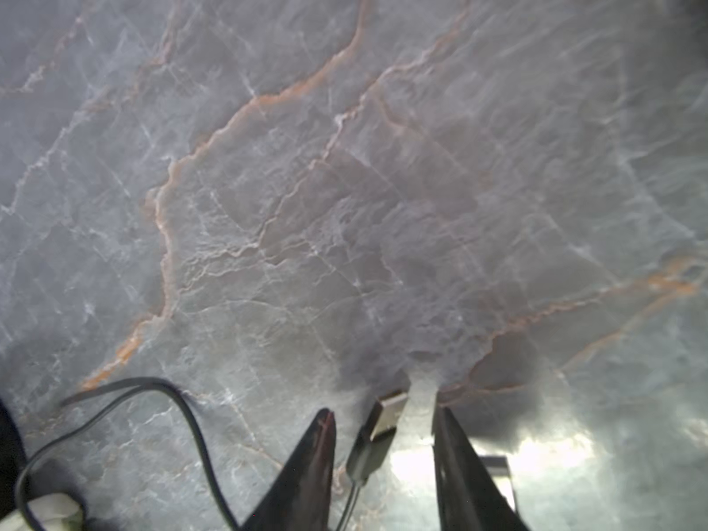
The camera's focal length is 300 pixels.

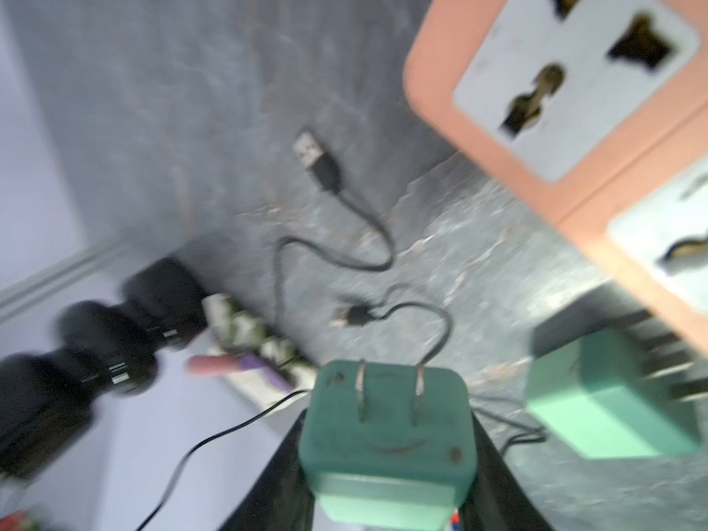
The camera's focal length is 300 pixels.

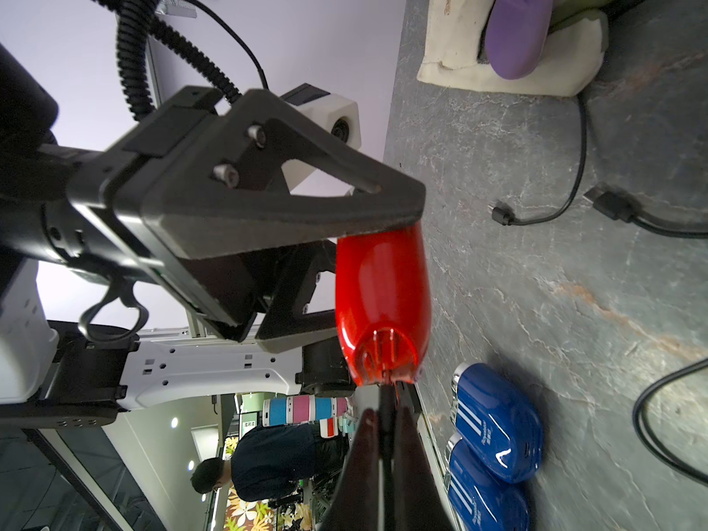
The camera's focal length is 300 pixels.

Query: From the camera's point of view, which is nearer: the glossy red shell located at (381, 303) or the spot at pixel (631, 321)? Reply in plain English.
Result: It looks like the glossy red shell located at (381, 303) is nearer.
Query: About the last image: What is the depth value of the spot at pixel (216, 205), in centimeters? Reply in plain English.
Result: About 8.4 cm from the camera.
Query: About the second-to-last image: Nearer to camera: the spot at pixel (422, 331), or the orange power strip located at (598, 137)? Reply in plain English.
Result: The orange power strip located at (598, 137) is in front.
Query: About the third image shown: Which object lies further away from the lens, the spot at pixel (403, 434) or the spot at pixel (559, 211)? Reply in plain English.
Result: It would be the spot at pixel (559, 211).
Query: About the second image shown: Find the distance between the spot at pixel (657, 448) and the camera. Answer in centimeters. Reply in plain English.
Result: It's 10.1 cm away.
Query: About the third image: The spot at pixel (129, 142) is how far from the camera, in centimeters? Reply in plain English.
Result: 9.7 cm.
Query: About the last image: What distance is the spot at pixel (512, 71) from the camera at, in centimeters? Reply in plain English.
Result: 17.6 cm from the camera.
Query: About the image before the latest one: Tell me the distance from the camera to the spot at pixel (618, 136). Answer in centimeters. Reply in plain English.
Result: It's 5.9 cm away.
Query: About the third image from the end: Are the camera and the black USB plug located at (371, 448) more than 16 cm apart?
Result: no
